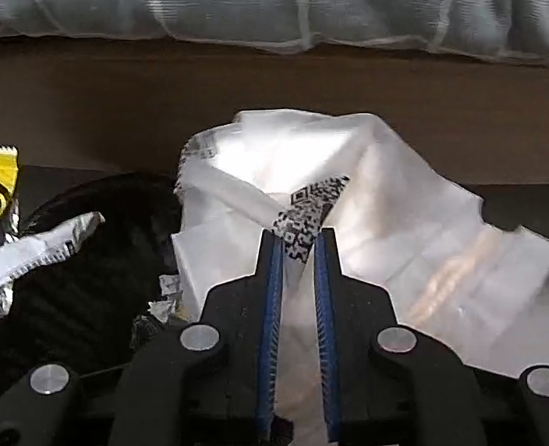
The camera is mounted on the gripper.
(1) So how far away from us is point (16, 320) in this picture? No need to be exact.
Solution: About 38 centimetres.
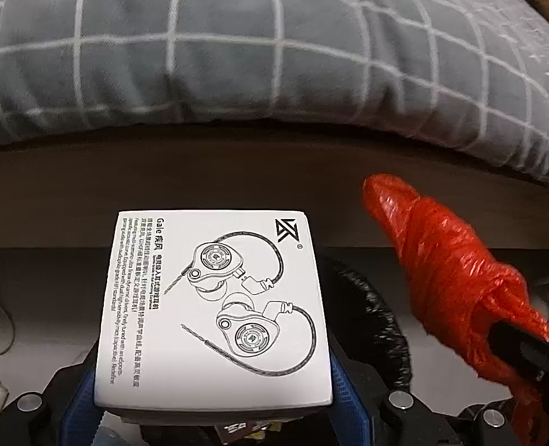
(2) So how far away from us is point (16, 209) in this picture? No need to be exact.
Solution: About 24 centimetres.
